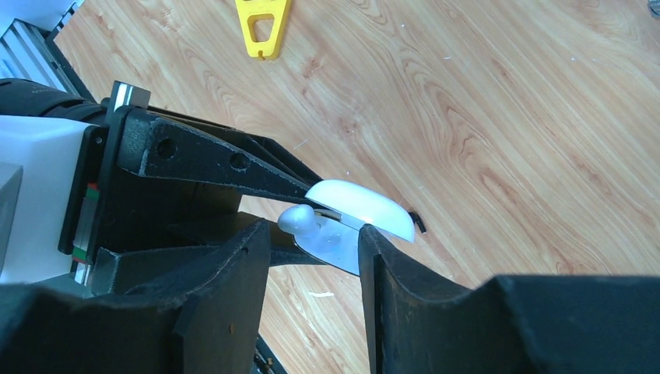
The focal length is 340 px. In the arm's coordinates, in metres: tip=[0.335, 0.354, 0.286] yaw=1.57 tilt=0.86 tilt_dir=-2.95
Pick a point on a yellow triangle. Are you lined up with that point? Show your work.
Yellow triangle: at (253, 15)
Spot straight below the gripper: (317, 223)
Offset right in the picture ≈ -0.146 m
Offset up in the picture ≈ 0.224 m
Picture right, in the arm's axes = (cos(yaw), sin(yaw)) = (cos(1.57), sin(1.57)) = (0.001, 1.000)
Picture up, in the arm's axes = (-sin(yaw), cos(yaw)) = (-1.000, 0.001)
Move = offset right × picture right + offset up × picture up = -0.146 × (0.001, 1.000) + 0.224 × (-1.000, 0.001) = (-0.224, -0.146) m
New position = tip + move = (0.335, 0.354) + (-0.224, -0.146) = (0.111, 0.208) m
Distance to move = √((-0.224)² + (-0.146)²) = 0.267 m
Lined up (within 0.02 m)? 0.267 ≥ 0.02, so no
